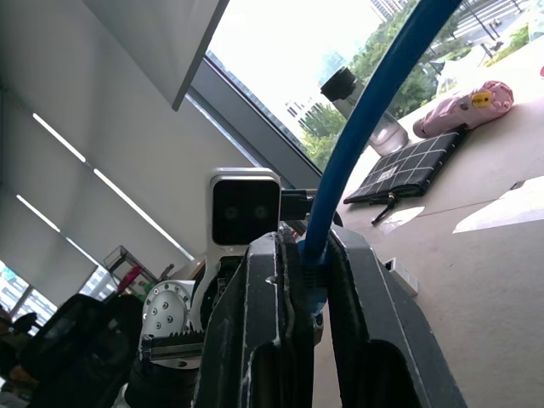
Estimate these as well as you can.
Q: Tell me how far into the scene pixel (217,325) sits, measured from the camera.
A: Approximately 0.063m.
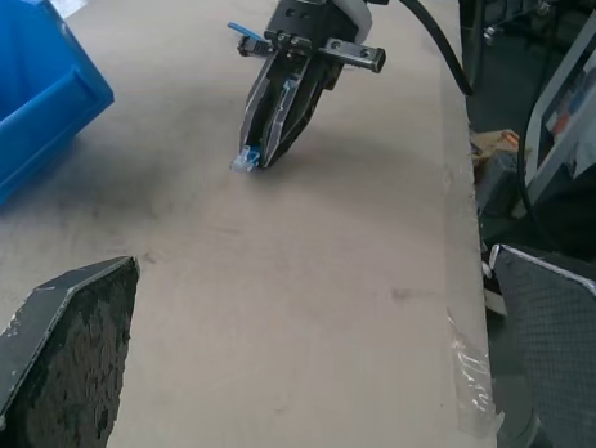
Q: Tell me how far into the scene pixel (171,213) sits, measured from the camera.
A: Approximately 0.271m.
